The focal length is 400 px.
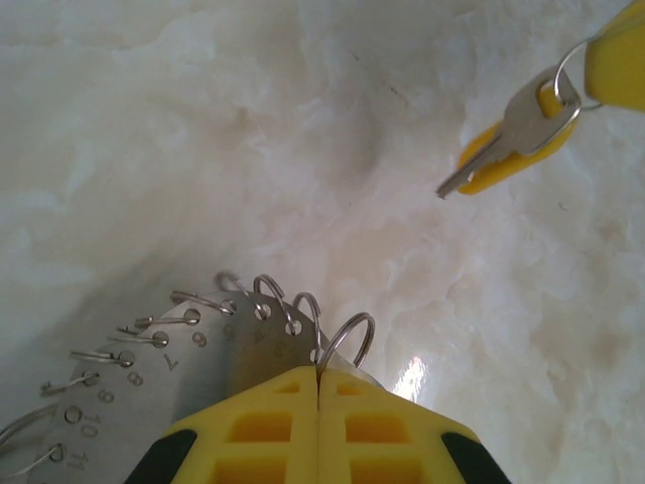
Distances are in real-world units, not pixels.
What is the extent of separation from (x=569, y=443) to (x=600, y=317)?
0.224 ft

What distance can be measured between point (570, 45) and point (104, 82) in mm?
288

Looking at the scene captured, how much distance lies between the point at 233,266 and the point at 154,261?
0.027m

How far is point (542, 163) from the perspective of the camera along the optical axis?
0.727 ft

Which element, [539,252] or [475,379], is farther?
[539,252]

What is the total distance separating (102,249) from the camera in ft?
0.427

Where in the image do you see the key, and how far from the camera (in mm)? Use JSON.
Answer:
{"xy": [514, 131], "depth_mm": 117}

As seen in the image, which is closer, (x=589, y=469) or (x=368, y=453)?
(x=368, y=453)

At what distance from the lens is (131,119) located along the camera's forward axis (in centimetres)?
14.5

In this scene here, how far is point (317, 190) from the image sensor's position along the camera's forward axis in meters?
0.165

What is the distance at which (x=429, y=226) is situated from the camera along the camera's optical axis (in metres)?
0.181

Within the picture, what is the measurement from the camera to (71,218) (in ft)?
0.423

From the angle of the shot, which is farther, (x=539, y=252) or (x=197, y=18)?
(x=539, y=252)

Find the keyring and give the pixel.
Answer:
[191, 358]

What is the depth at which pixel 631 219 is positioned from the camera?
0.238 metres

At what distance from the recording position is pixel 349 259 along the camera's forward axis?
16.2cm

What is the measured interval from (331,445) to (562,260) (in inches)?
7.70

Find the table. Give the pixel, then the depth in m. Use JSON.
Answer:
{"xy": [252, 131], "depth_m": 0.161}

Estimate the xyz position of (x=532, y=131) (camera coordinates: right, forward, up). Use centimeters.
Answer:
(6.1, 11.1, 3.2)

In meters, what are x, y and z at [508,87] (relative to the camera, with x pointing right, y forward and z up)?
(0.112, 0.229, 0.092)
